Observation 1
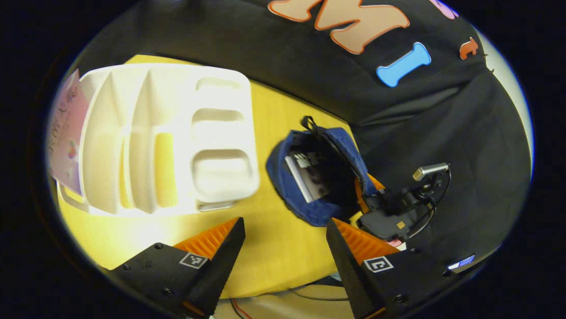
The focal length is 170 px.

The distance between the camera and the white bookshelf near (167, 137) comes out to 301 millimetres.
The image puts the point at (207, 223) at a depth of 296 millimetres.
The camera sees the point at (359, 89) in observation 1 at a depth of 492 millimetres.
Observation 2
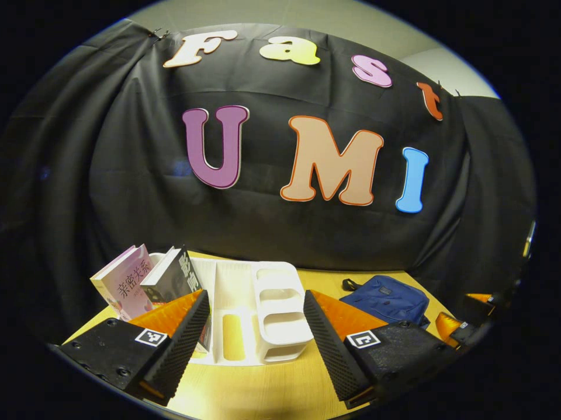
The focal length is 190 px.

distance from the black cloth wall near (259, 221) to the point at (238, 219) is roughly 75 millimetres
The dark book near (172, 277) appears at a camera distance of 255 millimetres.
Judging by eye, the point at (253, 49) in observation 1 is 362 millimetres from the camera.
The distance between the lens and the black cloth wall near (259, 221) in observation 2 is 630 millimetres.
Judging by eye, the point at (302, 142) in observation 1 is 465 millimetres from the camera.
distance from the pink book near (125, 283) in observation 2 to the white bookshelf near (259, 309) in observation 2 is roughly 243 millimetres
